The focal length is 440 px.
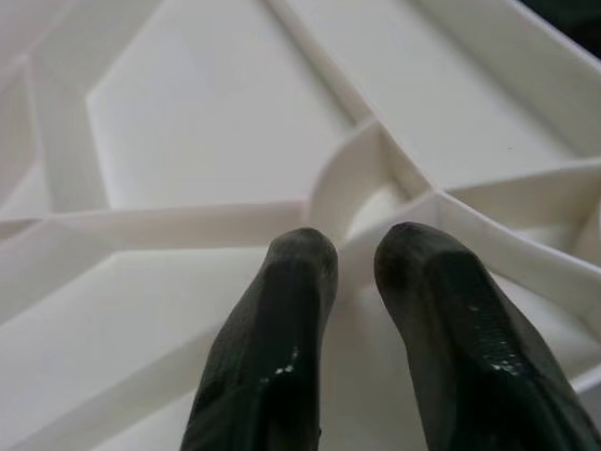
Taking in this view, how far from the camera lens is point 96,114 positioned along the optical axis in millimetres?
188

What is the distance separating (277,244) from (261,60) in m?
0.104

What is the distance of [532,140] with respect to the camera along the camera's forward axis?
0.119m

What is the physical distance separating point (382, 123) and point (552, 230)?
56mm

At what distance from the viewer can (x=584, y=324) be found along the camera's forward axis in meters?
0.090

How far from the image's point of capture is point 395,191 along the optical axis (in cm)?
12.2

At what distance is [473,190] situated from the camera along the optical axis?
109 millimetres

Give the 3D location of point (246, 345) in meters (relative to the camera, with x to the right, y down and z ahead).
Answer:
(-0.008, 0.017, 0.063)

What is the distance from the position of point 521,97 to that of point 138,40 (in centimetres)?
16.8

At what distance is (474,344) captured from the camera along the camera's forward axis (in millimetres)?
60

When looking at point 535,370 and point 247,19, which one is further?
point 247,19

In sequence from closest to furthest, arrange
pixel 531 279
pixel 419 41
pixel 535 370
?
pixel 535 370
pixel 531 279
pixel 419 41

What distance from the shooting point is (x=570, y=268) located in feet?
0.294

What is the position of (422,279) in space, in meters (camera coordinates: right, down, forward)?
(0.021, 0.009, 0.074)

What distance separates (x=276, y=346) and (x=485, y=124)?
10.1 cm

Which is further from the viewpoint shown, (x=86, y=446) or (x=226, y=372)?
(x=86, y=446)

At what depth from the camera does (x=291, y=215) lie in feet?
0.383

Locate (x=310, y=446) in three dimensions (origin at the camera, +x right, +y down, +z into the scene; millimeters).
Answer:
(1, 32, 65)

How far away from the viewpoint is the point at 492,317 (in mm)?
61

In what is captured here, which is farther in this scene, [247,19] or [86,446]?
[247,19]

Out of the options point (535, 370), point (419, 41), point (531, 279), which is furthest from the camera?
point (419, 41)

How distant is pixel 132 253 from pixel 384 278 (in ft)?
0.299
